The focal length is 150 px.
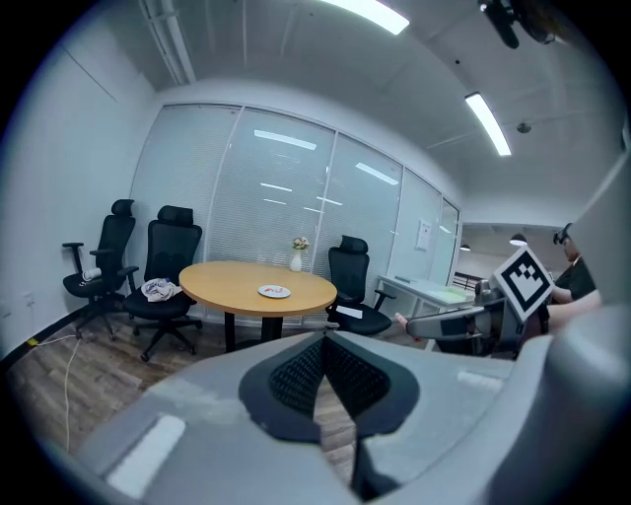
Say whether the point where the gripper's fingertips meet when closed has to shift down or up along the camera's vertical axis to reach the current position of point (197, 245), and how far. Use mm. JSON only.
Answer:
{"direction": "up", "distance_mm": 136}

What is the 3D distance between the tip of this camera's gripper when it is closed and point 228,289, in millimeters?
643

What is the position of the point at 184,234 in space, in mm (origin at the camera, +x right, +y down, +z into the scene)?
(-1186, -178, 1057)

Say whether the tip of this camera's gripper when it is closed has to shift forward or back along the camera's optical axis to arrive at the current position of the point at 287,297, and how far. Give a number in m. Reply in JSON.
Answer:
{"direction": "forward", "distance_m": 0.554}

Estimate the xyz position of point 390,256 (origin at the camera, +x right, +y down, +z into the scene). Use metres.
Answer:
(0.962, 0.036, 1.851)

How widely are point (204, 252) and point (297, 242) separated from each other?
0.91 m

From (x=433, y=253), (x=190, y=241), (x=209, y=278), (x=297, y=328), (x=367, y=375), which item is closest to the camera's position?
(x=367, y=375)

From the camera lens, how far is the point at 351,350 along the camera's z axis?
0.08 meters

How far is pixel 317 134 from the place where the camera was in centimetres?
138.9

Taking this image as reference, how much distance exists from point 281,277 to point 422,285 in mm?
1574

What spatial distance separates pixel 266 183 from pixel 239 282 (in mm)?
1033

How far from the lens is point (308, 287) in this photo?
0.88 m

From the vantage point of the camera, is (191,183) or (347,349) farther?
(191,183)

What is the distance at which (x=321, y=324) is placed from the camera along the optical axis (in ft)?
5.57

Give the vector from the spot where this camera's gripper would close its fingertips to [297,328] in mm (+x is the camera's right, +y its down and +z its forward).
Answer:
(-246, 802, 1475)

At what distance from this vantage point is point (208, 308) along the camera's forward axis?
127.0 centimetres

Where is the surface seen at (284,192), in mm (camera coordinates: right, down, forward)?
(-332, -606, 1382)

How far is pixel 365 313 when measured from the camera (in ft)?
4.23

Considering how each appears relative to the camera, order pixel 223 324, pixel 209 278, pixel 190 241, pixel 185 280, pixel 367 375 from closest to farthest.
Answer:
pixel 367 375 < pixel 185 280 < pixel 209 278 < pixel 190 241 < pixel 223 324

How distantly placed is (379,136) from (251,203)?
1.86 meters

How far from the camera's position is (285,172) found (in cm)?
135.6

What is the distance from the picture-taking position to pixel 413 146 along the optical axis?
1.81 m

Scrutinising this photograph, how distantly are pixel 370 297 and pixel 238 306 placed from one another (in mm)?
1703

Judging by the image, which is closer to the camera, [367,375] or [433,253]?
[367,375]

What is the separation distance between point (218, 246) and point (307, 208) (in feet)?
3.11

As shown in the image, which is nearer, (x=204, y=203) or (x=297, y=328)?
(x=204, y=203)

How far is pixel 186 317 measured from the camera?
3.491 ft
